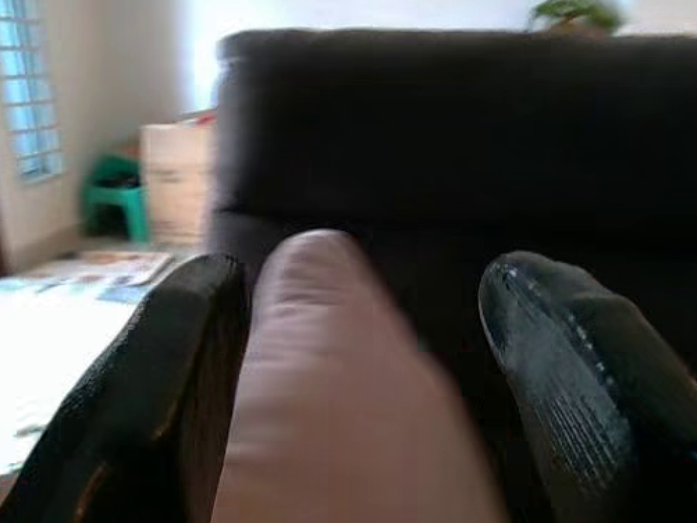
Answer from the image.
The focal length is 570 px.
<question>Give the depth of the point at column 246, row 49 relative to the camera.</question>
<answer>approximately 642 mm</answer>
<question>Could you check which is nearer to the camera, the point at column 194, row 294 or the point at column 484, row 303?</question>
<answer>the point at column 194, row 294</answer>
<question>the depth at the point at column 681, row 70?</question>
<answer>approximately 652 mm</answer>
<question>From this vantage point, how far off is the point at column 604, row 298?</question>
<answer>approximately 74 mm</answer>
<question>Which is closest to the camera between the point at column 344, row 308 and the point at column 181, row 390?</question>
<answer>the point at column 181, row 390</answer>
<question>What's the distance between the point at column 246, row 49 and the point at column 681, row 70?</question>
<answer>approximately 504 mm</answer>
